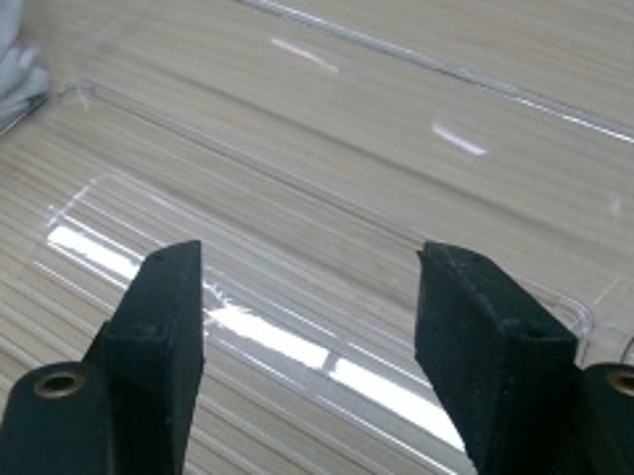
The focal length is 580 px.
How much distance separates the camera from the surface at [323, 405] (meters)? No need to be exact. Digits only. 0.19
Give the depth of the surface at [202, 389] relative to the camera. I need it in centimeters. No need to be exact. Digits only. 19
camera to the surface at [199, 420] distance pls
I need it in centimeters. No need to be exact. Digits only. 18
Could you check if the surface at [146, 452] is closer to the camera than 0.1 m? yes
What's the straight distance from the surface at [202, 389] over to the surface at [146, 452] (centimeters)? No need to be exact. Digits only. 12
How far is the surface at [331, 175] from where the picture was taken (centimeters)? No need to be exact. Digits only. 25
